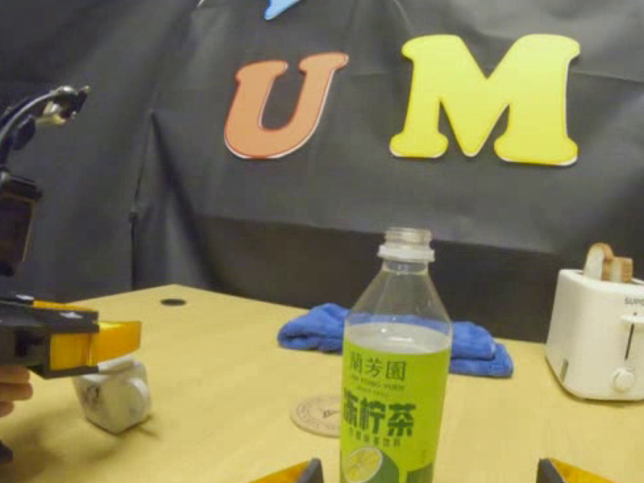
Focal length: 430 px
- depth to the spot at pixel (643, 4) (m): 0.552
- further back: the spot at pixel (598, 134) or the spot at pixel (265, 212): spot at pixel (265, 212)
- camera-to-bottle @ (394, 390) distance (m): 0.193
- lens-to-spot at pixel (445, 409) distance (m): 0.407
- the spot at pixel (268, 337) depth from viewpoint (m): 0.671
- the spot at pixel (322, 99) depth estimate (m): 0.917
- the spot at pixel (483, 469) range from camera (m): 0.280
